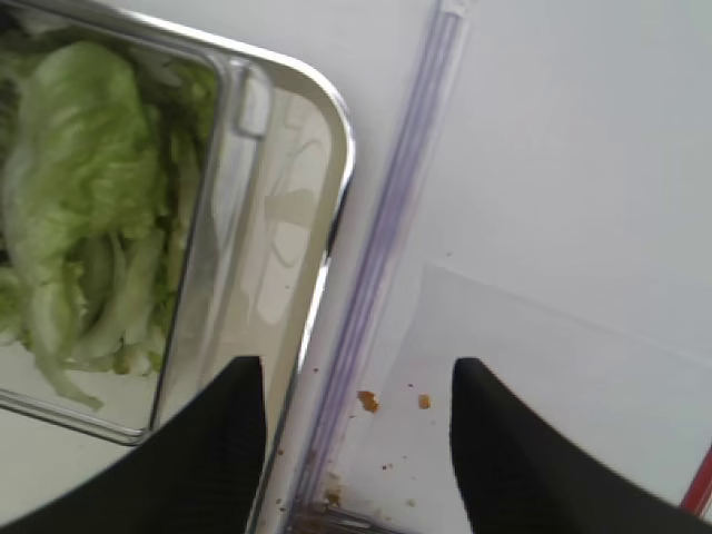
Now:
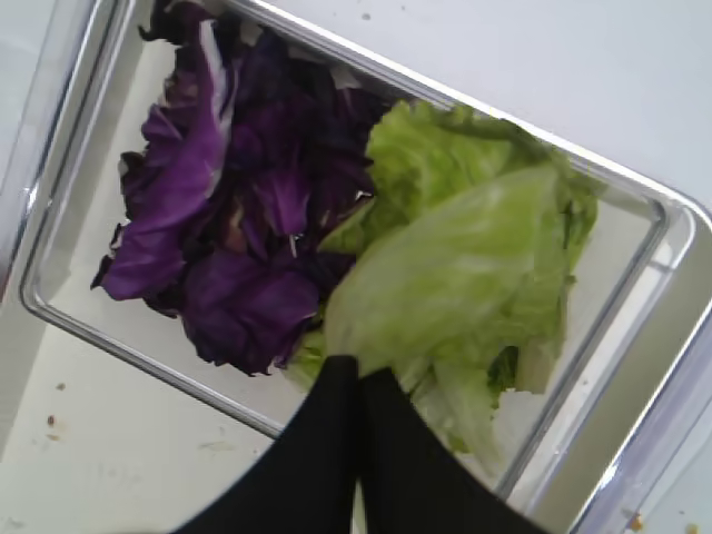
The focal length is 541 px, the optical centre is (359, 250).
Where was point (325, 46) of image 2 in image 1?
out of view
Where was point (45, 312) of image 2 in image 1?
out of view
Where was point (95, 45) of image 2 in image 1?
out of view
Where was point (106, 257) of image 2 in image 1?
out of view
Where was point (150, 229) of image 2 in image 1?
out of view
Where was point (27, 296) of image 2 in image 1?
out of view
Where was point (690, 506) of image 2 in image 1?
[417, 378]
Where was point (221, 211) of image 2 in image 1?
out of view
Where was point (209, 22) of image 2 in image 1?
out of view
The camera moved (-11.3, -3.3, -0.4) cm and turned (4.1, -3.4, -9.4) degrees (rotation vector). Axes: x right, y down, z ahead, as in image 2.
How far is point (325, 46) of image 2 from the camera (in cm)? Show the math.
In image 1: out of view, so can't triangulate
Depth ≈ 20.0 cm
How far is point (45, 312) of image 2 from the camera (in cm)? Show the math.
In image 1: out of view, so can't triangulate
Depth ≈ 25.8 cm
